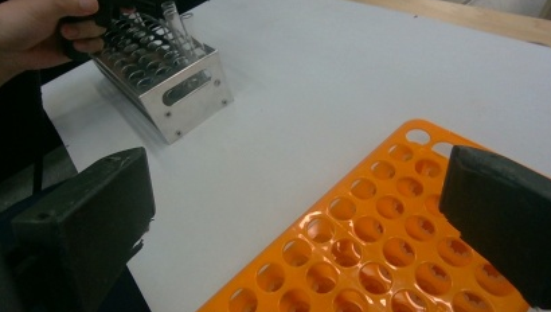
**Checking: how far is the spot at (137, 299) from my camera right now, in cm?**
24.1

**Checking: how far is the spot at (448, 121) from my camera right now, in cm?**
30.0

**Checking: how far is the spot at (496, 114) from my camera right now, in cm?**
29.4

